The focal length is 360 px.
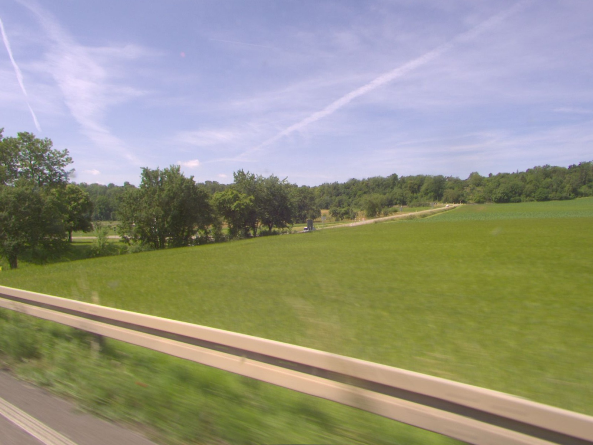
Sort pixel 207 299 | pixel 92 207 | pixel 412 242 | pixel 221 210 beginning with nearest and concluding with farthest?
pixel 207 299 < pixel 412 242 < pixel 221 210 < pixel 92 207

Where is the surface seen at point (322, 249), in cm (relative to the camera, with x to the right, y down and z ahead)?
(227, 225, 3219)

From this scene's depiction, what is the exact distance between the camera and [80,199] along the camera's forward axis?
74387mm

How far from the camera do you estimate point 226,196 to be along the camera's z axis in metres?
52.0

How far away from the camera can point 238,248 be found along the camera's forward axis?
36919mm

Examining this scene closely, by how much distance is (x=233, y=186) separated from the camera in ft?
184

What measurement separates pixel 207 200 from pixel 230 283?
104ft

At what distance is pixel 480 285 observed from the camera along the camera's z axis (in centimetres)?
1395

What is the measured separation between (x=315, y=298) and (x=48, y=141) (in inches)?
2416

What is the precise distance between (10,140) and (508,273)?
61.7 meters

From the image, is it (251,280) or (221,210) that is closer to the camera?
(251,280)

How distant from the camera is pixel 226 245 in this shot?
4194cm

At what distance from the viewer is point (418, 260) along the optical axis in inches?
882

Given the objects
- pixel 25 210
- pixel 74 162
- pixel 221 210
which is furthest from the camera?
pixel 74 162

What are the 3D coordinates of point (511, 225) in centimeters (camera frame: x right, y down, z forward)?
(3488, 46, 5907)

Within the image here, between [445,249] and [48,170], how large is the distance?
59047 mm

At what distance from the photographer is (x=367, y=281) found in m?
16.0

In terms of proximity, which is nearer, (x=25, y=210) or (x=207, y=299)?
(x=207, y=299)

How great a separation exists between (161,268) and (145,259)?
6.56 metres

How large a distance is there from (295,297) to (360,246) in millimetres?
21001

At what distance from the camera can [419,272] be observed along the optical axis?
1773 cm

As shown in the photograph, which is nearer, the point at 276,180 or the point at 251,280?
the point at 251,280

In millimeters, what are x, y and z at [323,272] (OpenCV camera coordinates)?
(1397, 2507, 18775)
